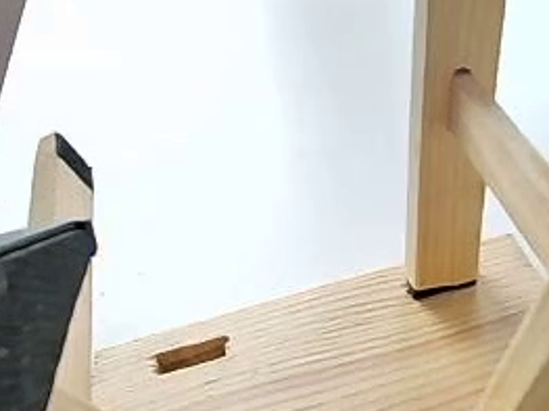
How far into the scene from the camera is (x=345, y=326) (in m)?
0.306

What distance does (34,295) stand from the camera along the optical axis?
90 millimetres

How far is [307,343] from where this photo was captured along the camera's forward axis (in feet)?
0.995

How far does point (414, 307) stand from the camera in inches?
11.91

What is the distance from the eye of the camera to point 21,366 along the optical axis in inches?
3.43

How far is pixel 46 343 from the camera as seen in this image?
93 mm

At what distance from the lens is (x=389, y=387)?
0.888 ft

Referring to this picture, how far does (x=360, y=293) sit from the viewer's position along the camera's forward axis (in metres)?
0.319

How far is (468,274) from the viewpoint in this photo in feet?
0.984
